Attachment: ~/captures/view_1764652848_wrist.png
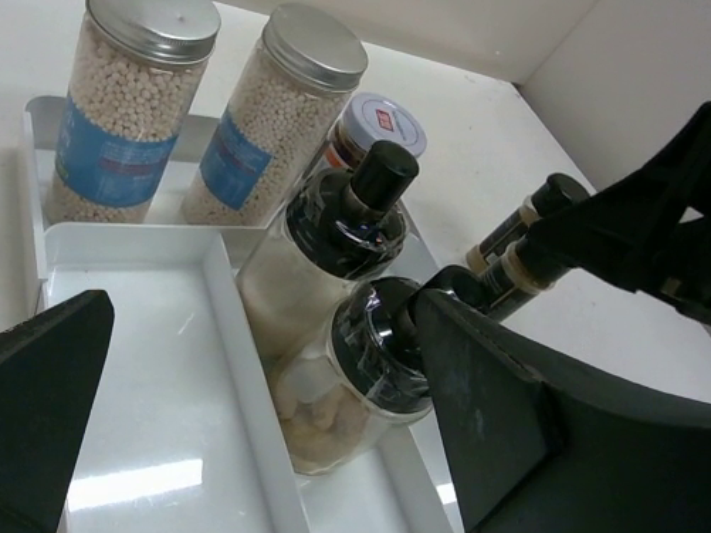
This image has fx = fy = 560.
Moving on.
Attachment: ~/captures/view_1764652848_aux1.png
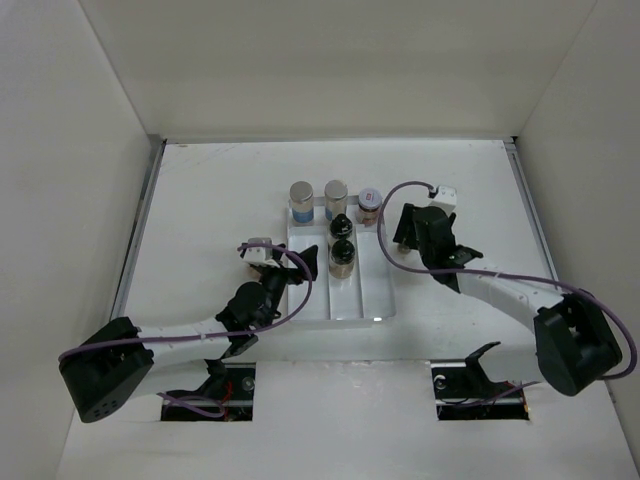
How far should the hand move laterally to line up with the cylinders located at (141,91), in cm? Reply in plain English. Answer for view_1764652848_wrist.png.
About 5.7 cm to the left.

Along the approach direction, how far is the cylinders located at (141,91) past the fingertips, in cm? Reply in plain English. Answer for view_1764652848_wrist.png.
12.7 cm along the approach axis.

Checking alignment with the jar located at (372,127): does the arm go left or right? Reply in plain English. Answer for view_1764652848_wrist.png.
For the jar located at (372,127), it's right.

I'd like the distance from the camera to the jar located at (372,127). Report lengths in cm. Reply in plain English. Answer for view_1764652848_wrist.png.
Looks like 36.4 cm.

